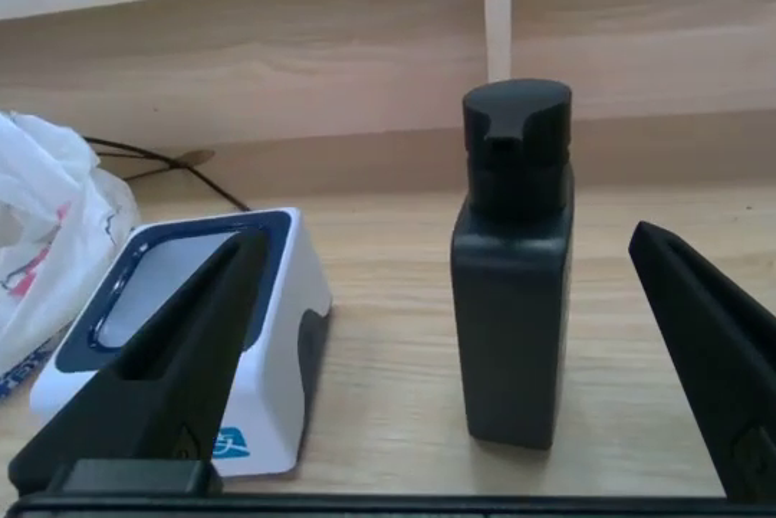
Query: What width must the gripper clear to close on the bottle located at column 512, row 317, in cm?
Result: 3.4
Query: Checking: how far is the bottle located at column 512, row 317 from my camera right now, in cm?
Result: 14.5
